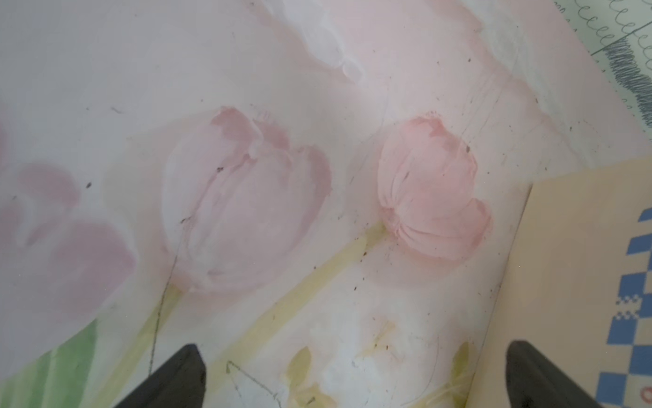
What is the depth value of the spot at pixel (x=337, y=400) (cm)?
Around 18.2cm.
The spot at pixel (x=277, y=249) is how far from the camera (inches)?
Approximately 7.3in.
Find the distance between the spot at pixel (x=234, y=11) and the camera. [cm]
Close to 19.8cm.
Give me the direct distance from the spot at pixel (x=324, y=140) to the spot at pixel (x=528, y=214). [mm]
Roughly 189mm.
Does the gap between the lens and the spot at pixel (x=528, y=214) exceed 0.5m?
Nope.
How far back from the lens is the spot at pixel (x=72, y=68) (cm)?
Close to 16.2cm.
